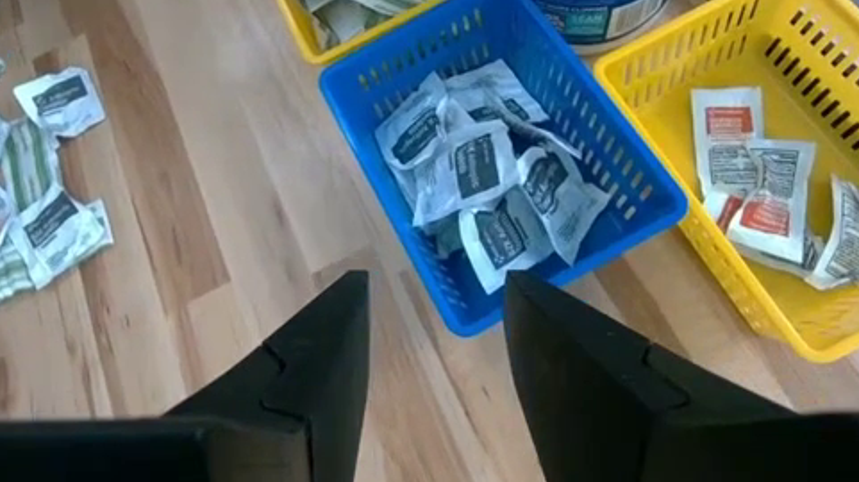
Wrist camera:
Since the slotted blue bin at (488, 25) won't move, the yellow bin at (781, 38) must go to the left in the image to meet it.
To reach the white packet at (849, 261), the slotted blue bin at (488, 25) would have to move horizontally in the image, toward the right.
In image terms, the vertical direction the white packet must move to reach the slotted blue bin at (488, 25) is up.
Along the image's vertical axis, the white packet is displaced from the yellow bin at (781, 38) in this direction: down.
